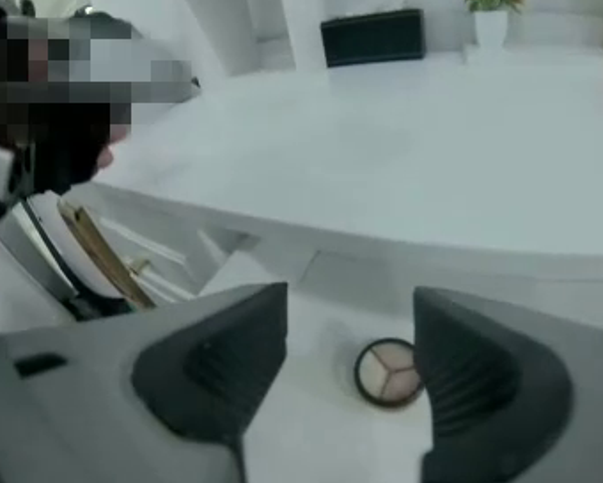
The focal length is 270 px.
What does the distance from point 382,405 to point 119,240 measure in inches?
16.40

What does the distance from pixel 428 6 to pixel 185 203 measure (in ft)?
2.074

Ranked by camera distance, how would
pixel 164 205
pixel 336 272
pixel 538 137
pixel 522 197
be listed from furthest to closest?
pixel 336 272
pixel 164 205
pixel 538 137
pixel 522 197

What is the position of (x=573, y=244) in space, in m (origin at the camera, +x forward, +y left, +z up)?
(0.079, -0.109, -0.009)

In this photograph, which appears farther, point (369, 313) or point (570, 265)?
point (369, 313)

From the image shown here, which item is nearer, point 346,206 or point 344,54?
point 346,206

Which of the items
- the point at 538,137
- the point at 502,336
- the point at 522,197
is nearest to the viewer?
the point at 502,336

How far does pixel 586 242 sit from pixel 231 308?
136mm

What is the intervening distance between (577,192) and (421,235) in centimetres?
9.0

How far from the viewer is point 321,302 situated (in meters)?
0.257

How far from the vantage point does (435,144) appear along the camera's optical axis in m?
0.161

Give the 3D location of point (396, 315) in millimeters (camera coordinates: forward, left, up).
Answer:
(225, -78, -65)

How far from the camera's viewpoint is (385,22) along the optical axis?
1.206 ft

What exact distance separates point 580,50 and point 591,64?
0.131 meters

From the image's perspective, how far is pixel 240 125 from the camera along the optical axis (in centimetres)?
29.7

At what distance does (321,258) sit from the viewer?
0.294 metres

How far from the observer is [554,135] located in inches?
5.03

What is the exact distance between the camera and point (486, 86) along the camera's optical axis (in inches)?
8.80

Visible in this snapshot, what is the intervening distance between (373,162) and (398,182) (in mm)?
29

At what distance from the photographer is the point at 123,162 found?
0.305 m

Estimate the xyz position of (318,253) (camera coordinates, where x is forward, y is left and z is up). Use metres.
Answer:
(0.300, -0.018, -0.013)

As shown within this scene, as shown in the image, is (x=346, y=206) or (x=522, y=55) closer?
(x=346, y=206)

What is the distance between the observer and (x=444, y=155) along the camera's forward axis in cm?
14.9
